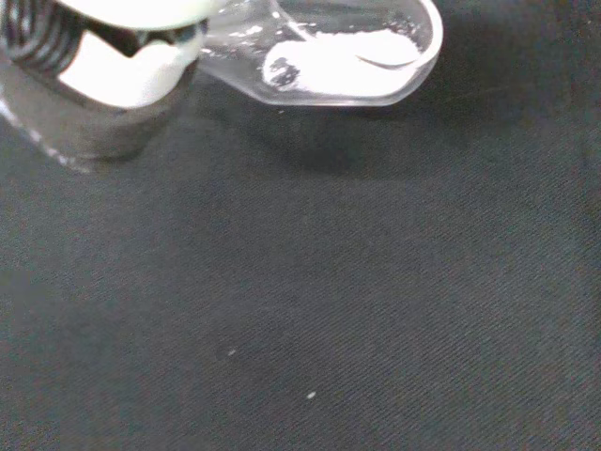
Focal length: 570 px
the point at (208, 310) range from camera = 145 mm
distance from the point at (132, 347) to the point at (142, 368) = 6 mm
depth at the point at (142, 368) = 140 mm
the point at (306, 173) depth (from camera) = 159 mm
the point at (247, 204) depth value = 157 mm
